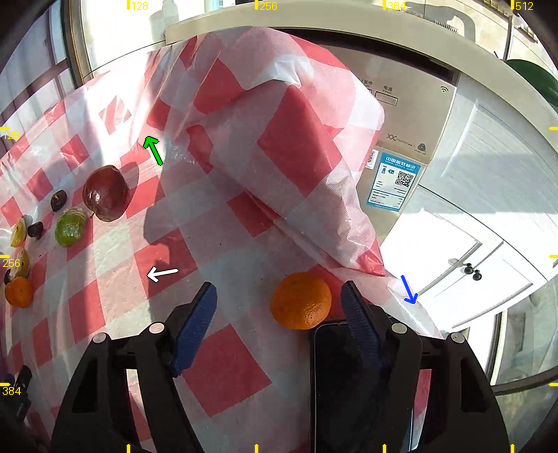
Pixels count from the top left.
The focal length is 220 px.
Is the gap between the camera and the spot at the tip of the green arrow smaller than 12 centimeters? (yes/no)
no
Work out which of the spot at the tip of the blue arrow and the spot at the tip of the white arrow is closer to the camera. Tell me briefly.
The spot at the tip of the blue arrow is closest.
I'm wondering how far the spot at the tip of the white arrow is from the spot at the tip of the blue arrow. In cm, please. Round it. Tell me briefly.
Somewhere around 23 centimeters.
